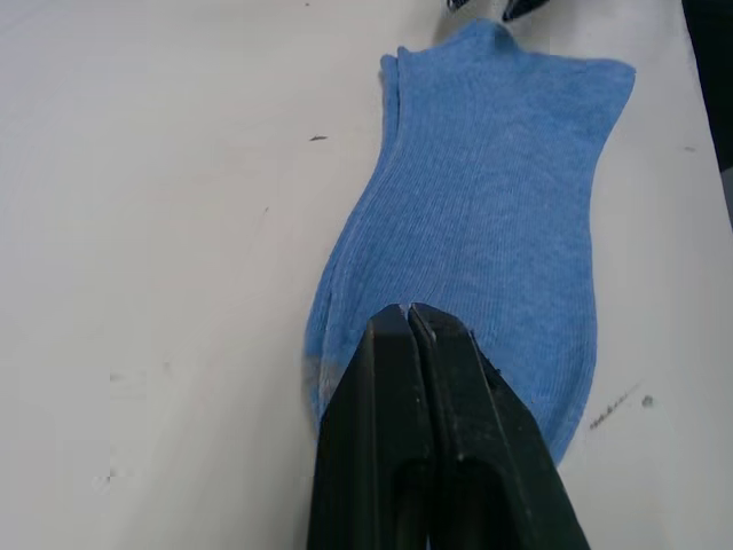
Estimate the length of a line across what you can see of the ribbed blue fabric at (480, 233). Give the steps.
True span ~ 7.6 cm
Edges: (354, 210), (590, 253)
Span in the image = sqrt((590 - 354)**2 + (253 - 210)**2) = 240 px
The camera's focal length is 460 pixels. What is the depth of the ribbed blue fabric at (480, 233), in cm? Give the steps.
Depth = focal length * true span / span in the image = 460 * 7.6 / 240 = 14.6 cm
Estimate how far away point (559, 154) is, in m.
0.170
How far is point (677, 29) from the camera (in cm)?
25.6
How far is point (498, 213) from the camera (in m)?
0.145
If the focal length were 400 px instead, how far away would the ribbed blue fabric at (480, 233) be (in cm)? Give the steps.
Depth = focal length * true span / span in the image = 400 * 7.6 / 240 = 12.7 cm
